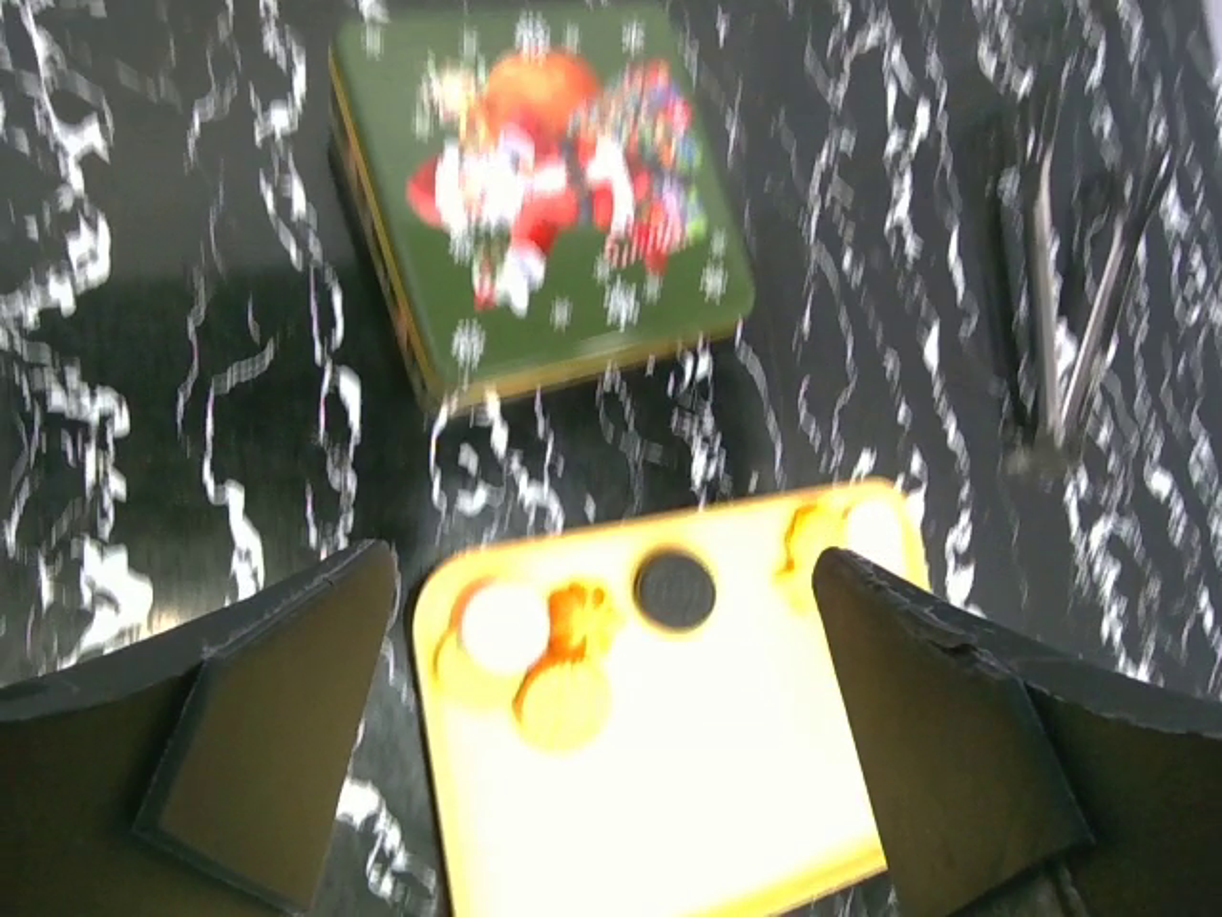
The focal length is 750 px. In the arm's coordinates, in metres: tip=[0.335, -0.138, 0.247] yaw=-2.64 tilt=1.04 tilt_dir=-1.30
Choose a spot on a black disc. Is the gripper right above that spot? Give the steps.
Black disc: pixel (676, 593)
Going straight down, the gripper lands at: (432, 559)
Offset right in the picture ≈ 0.127 m
Offset up in the picture ≈ -0.016 m
Picture right, in the arm's axes = (cos(yaw), sin(yaw)) = (cos(-2.64), sin(-2.64)) = (-0.877, -0.481)
Picture up, in the arm's axes = (-sin(yaw), cos(yaw)) = (0.481, -0.877)
Move = offset right × picture right + offset up × picture up = 0.127 × (-0.877, -0.481) + (-0.016) × (0.481, -0.877) = (-0.119, -0.047) m
Goal = tip + move = (0.335, -0.138) + (-0.119, -0.047) = (0.216, -0.185) m
Length of the move = √((-0.119)² + (-0.047)²) = 0.128 m
Lined up (within 0.02 m)? 0.128 ≥ 0.02, so no
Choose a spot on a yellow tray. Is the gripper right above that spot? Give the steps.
Yellow tray: pixel (634, 765)
Going straight down, the gripper lands at: (432, 559)
Offset right in the picture ≈ 0.109 m
Offset up in the picture ≈ -0.107 m
Picture right, in the arm's axes = (cos(yaw), sin(yaw)) = (cos(-2.64), sin(-2.64)) = (-0.877, -0.481)
Picture up, in the arm's axes = (-sin(yaw), cos(yaw)) = (0.481, -0.877)
Move = offset right × picture right + offset up × picture up = 0.109 × (-0.877, -0.481) + (-0.107) × (0.481, -0.877) = (-0.147, 0.041) m
Goal = tip + move = (0.335, -0.138) + (-0.147, 0.041) = (0.188, -0.097) m
Length of the move = √((-0.147)² + 0.041²) = 0.153 m
Lined up (within 0.02 m)? 0.153 ≥ 0.02, so no
